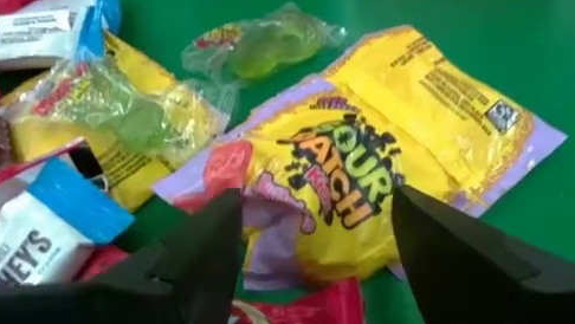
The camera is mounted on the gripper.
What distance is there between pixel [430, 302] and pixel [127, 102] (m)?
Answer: Around 0.115 m.
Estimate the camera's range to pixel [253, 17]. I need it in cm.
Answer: Estimated at 18.0 cm.
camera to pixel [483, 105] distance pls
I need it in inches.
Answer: Its depth is about 5.5 in.
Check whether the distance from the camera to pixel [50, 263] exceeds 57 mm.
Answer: Yes
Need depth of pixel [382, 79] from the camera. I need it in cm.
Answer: Approximately 14.7 cm.
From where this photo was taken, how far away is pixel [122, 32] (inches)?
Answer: 7.0 in from the camera.
